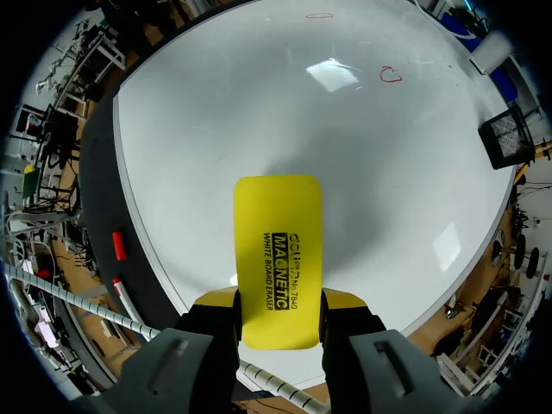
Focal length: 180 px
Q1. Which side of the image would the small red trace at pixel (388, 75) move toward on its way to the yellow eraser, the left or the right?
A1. Left.

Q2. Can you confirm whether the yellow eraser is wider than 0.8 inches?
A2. Yep.

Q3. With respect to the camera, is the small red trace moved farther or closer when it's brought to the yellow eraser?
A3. Closer.

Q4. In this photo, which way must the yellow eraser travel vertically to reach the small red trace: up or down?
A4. Up.

